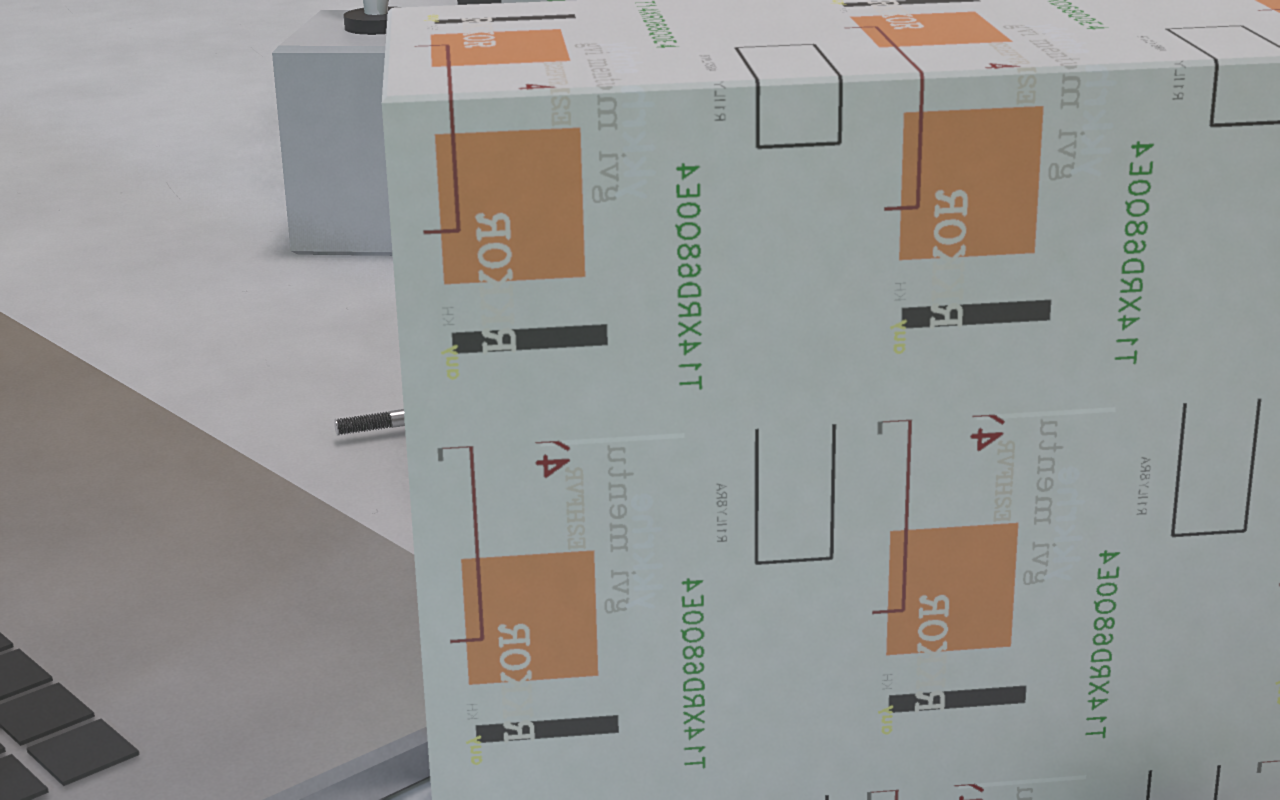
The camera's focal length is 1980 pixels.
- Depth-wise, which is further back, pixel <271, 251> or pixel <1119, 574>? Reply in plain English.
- Comparing pixel <1119, 574> and pixel <271, 251>, the more distant object is pixel <271, 251>.
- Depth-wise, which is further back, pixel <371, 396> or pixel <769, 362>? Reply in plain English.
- Comparing pixel <769, 362> and pixel <371, 396>, the more distant object is pixel <371, 396>.
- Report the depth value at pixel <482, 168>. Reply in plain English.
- As far as I can tell, pixel <482, 168> is 285 mm from the camera.
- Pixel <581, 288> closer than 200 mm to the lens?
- no
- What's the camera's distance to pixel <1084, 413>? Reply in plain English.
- Pixel <1084, 413> has a depth from the camera of 310 mm.
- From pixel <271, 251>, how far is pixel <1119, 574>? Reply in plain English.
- Pixel <271, 251> and pixel <1119, 574> sit about 449 mm from each other.
